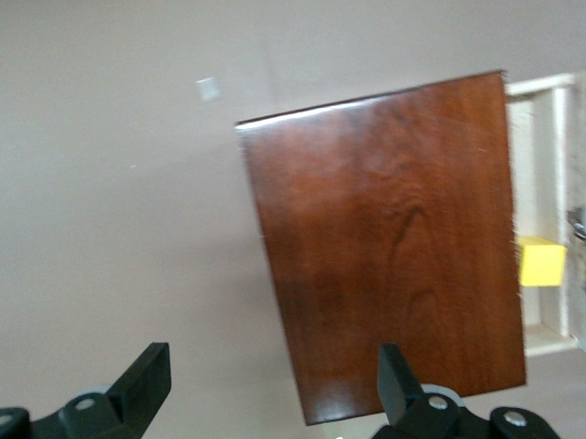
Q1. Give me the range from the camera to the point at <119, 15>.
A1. 19.7 in

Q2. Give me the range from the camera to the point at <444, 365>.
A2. 15.3 in

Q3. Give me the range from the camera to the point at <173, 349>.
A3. 24.0 in

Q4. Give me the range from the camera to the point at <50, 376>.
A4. 24.3 in

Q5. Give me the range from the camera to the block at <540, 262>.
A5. 16.2 in

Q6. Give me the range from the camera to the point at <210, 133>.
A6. 21.1 in

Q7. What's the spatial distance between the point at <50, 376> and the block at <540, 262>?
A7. 30.7 in

